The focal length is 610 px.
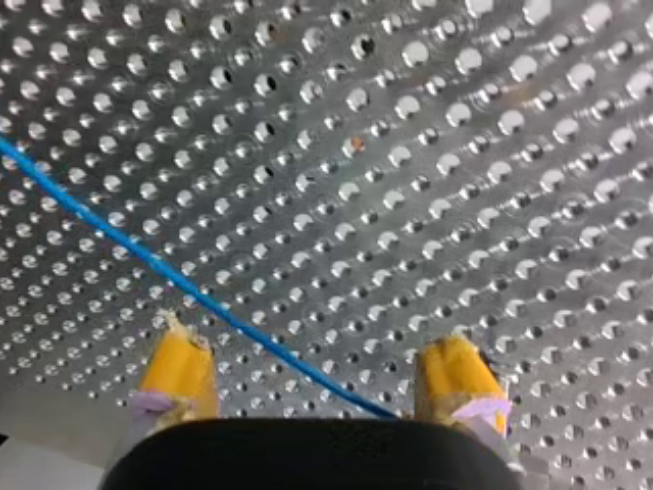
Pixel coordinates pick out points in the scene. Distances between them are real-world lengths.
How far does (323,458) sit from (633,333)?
23.1 cm

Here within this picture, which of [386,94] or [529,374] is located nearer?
[386,94]

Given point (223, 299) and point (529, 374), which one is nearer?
point (529, 374)

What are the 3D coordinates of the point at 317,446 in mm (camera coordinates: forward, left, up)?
(80, 1, -27)

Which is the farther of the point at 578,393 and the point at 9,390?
the point at 9,390

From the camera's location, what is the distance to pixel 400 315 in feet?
0.969

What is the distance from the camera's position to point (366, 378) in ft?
1.051

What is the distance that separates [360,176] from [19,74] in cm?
17.1

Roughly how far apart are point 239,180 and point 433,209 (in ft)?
0.296

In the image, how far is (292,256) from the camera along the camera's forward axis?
298mm

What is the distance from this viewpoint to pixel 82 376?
38.6 centimetres

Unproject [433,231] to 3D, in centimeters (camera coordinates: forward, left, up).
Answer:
(27.2, -4.7, 0.6)

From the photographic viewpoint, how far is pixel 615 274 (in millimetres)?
257

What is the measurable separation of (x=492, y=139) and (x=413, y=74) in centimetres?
4.1

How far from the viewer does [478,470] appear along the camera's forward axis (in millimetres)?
79

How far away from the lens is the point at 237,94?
0.267 meters

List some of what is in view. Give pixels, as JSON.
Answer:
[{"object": "blue cable", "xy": [103, 227]}]

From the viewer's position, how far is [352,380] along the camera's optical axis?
1.058 ft
